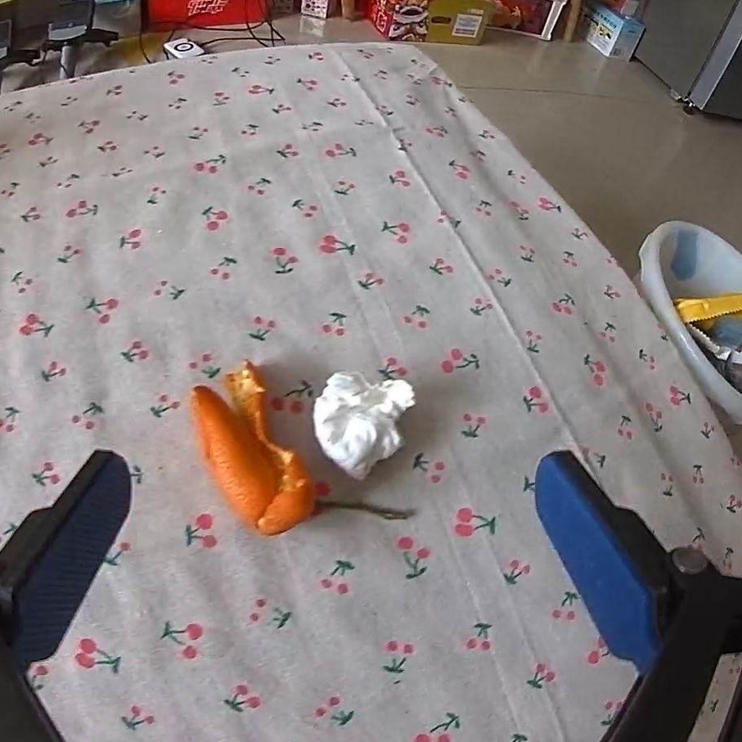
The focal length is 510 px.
A gripper closing on the crumpled white tissue needs an opening of about 4 cm.
Comparing how far the cherry-print tablecloth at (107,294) and the orange peel are from the camera, the nearer is the orange peel.
